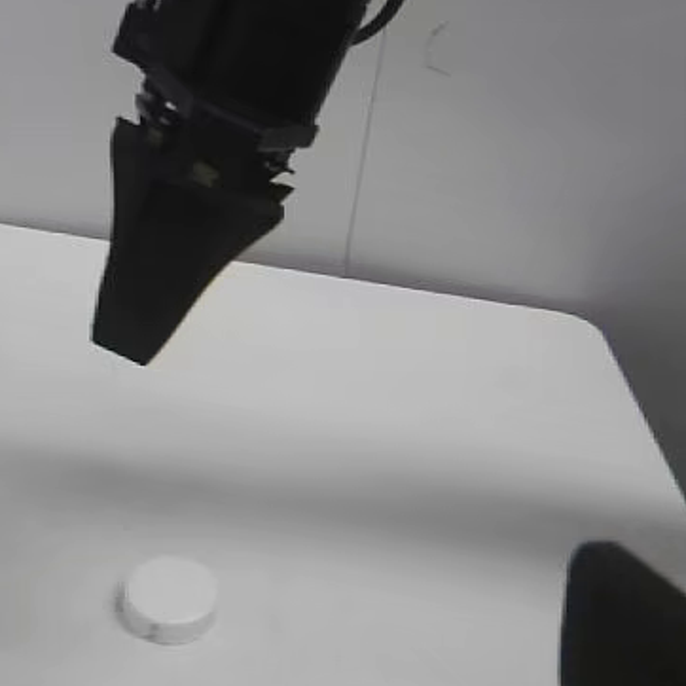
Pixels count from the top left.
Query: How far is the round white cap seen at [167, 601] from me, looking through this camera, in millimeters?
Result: 374 millimeters
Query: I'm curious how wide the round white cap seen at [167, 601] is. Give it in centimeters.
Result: 3.9 centimeters
